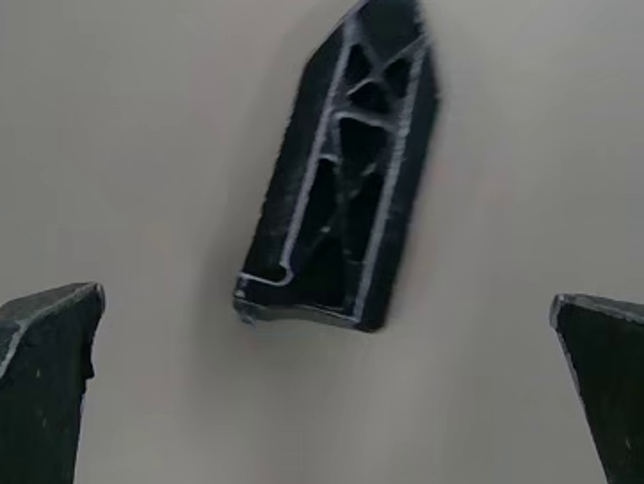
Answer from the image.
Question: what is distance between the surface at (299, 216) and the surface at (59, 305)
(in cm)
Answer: approximately 5.2 cm

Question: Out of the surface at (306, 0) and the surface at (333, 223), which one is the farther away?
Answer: the surface at (306, 0)

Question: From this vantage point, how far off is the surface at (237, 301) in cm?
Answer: approximately 13.0 cm

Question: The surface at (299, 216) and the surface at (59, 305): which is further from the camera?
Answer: the surface at (299, 216)

